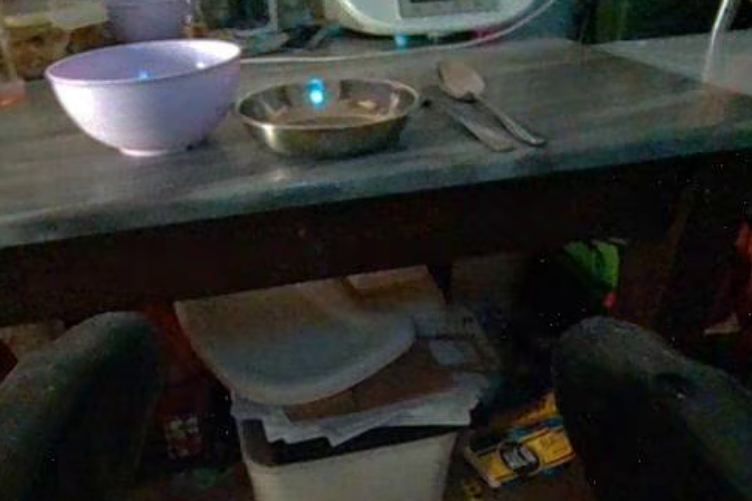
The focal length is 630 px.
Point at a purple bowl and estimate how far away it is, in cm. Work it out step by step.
Pixel: (143, 89)
Edge pixels: (60, 104), (236, 92)
Span in pixels = √((236 − 60)² + (104 − 92)²) = 176 px
Real span ≈ 12.8 cm
Distance from the camera = focal length × real span ÷ span in pixels = 630 × 12.8 ÷ 176 = 45.8 cm
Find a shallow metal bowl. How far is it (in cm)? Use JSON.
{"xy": [329, 112], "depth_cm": 52.7}
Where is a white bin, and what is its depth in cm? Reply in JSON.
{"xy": [346, 467], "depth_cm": 92.4}
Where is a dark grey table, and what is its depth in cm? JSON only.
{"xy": [6, 203], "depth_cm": 42.9}
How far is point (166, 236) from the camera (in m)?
0.43
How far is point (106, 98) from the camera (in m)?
0.43
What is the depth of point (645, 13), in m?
0.94
